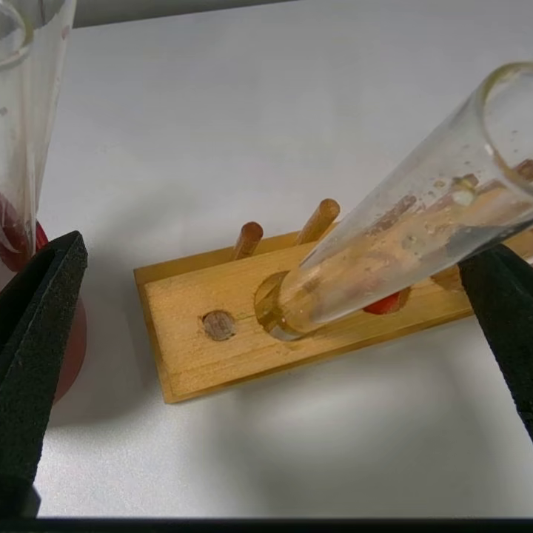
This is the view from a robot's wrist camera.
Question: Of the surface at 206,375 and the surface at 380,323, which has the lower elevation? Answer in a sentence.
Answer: It's the surface at 380,323.

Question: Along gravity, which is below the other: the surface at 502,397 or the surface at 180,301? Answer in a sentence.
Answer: The surface at 502,397 is lower.

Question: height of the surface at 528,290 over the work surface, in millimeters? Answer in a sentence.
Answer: Its height is 144 mm.

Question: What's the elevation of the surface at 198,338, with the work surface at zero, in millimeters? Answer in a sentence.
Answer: It's 89 mm up.

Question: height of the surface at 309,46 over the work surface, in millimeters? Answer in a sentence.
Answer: Its height is 0 mm.

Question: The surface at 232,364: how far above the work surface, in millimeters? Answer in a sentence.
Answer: It's 89 mm up.

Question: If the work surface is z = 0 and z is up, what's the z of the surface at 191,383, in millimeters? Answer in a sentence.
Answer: Its height is 89 mm.

